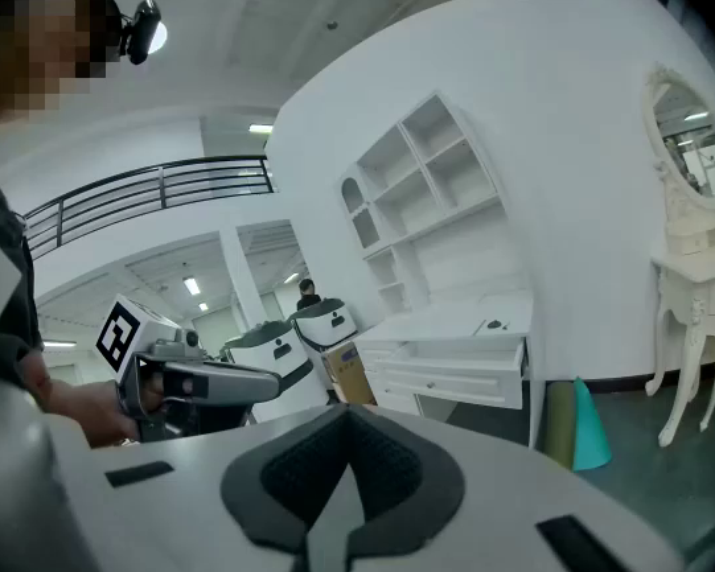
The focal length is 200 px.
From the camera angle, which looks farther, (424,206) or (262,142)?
(262,142)

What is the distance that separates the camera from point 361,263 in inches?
76.04

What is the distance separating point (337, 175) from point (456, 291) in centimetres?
150.5

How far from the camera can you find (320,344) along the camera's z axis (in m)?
1.761

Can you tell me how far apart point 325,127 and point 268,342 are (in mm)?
2084

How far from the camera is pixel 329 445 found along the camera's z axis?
0.256ft

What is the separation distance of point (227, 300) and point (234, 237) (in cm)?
323.5

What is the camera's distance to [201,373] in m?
0.130

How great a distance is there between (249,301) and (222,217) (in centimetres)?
114.1

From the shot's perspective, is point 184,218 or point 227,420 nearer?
point 227,420

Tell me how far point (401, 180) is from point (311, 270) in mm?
1827

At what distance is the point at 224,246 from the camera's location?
213.0 centimetres

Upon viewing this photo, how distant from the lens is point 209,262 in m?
3.144

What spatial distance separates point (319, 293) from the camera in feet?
8.792

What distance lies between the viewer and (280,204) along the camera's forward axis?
2705 millimetres

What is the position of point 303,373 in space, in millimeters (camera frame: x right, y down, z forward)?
(-435, 700, 1477)

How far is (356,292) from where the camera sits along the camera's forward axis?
209.6cm

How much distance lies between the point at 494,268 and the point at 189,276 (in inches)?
171.96

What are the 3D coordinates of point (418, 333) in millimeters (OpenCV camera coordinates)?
(303, 233, 951)

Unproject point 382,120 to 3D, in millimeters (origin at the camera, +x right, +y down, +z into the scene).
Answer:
(199, -1260, 1303)

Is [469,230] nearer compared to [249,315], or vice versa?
[469,230]

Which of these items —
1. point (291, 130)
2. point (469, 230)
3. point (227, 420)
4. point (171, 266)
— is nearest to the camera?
point (227, 420)

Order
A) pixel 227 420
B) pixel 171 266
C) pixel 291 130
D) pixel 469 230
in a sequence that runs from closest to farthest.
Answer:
pixel 227 420, pixel 469 230, pixel 291 130, pixel 171 266
